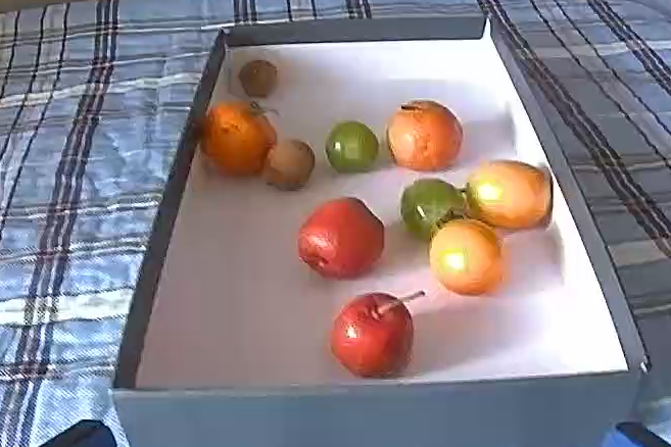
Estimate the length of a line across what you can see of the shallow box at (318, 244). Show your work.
Physical size ~ 17.7 cm
Edge pixels: (146, 252), (597, 232)
Size in the image = sqrt((597 - 146)**2 + (252 - 232)**2) = 451 px
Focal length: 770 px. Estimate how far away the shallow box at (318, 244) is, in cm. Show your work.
Distance = focal length * physical size / size in the image = 770 * 17.7 / 451 = 30.2 cm
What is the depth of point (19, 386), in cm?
28.6
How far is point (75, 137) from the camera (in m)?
0.437
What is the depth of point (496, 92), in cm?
44.5
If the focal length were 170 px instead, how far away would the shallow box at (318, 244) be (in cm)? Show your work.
Distance = focal length * physical size / size in the image = 170 * 17.7 / 451 = 6.7 cm
